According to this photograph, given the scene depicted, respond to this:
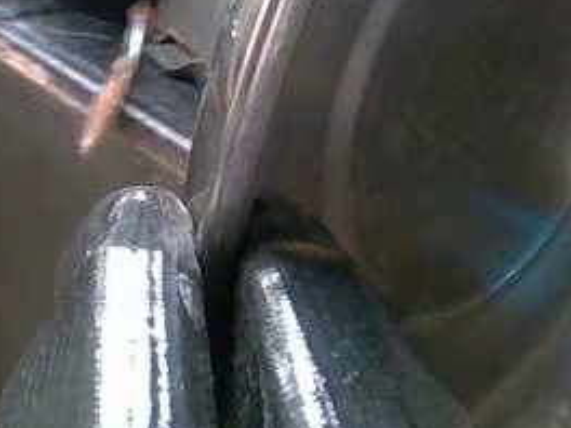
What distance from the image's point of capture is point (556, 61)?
0.491ft

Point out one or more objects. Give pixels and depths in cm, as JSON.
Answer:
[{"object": "bowl", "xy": [513, 61], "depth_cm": 14.3}]

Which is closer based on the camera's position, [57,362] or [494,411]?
[57,362]

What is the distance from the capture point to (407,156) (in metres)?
0.13

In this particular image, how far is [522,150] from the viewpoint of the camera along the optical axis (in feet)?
0.50

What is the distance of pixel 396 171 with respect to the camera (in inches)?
5.22

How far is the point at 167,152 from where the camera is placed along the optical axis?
354mm

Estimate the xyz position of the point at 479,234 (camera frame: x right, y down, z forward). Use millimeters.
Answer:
(31, 3, 152)

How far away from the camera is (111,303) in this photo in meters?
0.07

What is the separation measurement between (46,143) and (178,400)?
36.2 centimetres

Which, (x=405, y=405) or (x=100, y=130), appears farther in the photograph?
(x=100, y=130)

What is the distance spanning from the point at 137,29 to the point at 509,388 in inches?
12.52

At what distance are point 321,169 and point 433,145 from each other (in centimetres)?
2.5

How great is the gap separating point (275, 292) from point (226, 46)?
0.073 ft

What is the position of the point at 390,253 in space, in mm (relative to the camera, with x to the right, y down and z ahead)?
(15, 6, 136)

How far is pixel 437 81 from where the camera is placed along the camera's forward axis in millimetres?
132

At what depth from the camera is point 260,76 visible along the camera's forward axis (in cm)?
7.1

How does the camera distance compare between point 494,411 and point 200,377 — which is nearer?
point 200,377
